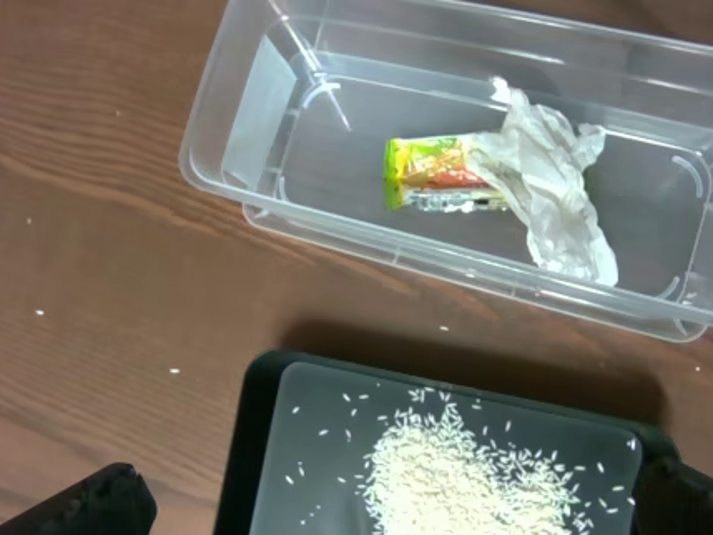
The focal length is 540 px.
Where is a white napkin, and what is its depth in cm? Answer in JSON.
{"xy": [532, 158], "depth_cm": 31.9}
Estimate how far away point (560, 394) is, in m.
0.358
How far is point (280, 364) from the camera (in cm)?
38.4
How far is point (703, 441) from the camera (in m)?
0.339
